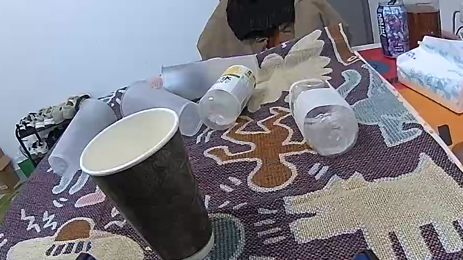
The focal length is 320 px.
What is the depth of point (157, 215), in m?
0.25
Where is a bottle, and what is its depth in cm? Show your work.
Location: (225, 98)
Endpoints: (211, 86), (243, 106)
Size in the image = √((243 - 211)² + (106 - 86)²) = 38 px
Physical size ≈ 6.0 cm
Depth = focal length · physical size / size in the image = 320 · 6.0 / 38 = 50.5 cm
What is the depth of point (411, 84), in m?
0.44
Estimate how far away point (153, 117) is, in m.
0.27
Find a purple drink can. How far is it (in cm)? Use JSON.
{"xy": [392, 16], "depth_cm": 50.4}
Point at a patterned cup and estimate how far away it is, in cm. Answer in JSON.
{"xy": [137, 161], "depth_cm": 21.3}
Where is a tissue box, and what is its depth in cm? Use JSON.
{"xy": [441, 70], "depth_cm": 36.7}
